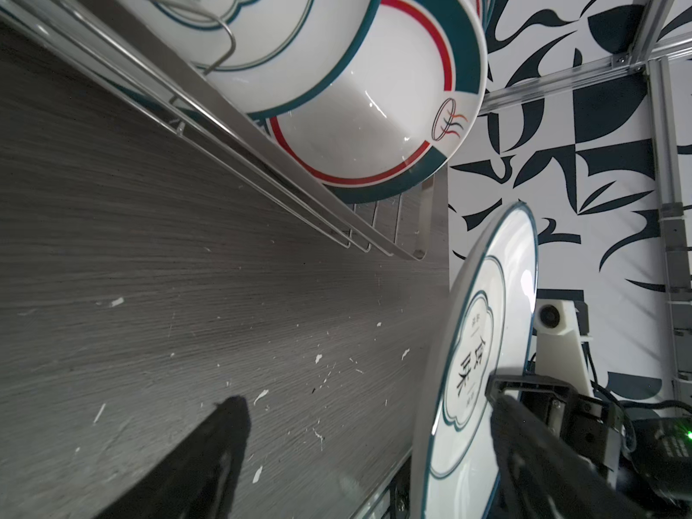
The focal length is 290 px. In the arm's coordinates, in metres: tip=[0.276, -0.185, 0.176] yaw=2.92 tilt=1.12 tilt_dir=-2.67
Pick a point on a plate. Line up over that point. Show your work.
Plate: at (481, 344)
Spot straight below the gripper: (136, 359)
Gap right in the image ≈ 0.134 m
Gap up in the image ≈ 0.004 m
Image right, in the arm's axes = (cos(yaw), sin(yaw)) = (cos(2.92), sin(2.92)) = (-0.976, 0.220)
Image up, in the arm's axes = (-sin(yaw), cos(yaw)) = (-0.220, -0.976)
Move = gap right × image right + gap up × image up = 0.134 × (-0.976, 0.220) + 0.004 × (-0.220, -0.976) = (-0.132, 0.026) m
Target = tip + move = (0.276, -0.185) + (-0.132, 0.026) = (0.144, -0.159) m
Length of the move = √((-0.132)² + 0.026²) = 0.135 m
Lined up before moving (within 0.02 m)? 0.135 ≥ 0.02, so no
